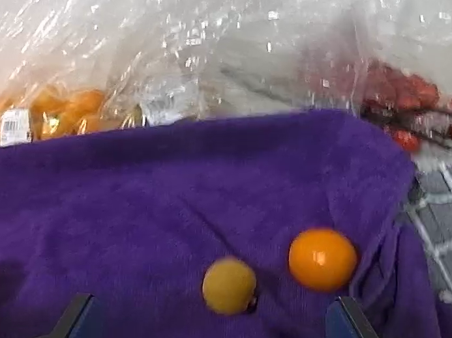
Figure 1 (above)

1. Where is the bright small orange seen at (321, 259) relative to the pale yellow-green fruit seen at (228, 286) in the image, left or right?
right
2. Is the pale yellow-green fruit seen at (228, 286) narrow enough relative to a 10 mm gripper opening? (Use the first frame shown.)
no
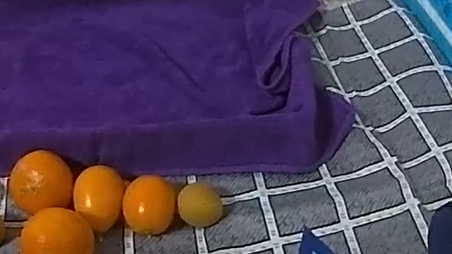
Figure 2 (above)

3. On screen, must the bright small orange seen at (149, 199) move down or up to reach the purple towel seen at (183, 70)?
up
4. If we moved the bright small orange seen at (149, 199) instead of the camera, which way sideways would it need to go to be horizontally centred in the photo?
right
